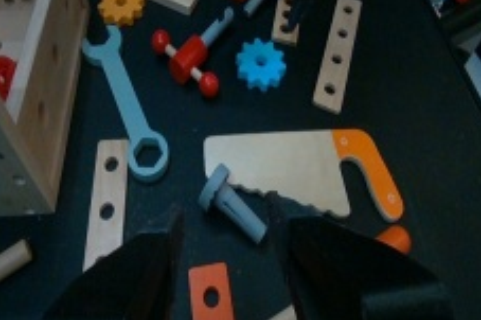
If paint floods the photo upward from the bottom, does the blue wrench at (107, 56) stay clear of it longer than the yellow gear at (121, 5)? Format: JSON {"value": "no"}
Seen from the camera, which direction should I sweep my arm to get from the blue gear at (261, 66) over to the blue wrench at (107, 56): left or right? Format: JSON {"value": "left"}
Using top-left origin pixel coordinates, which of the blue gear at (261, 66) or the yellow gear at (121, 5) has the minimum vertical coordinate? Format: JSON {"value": "the yellow gear"}
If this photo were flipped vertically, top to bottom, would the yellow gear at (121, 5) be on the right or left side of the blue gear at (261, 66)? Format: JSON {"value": "left"}
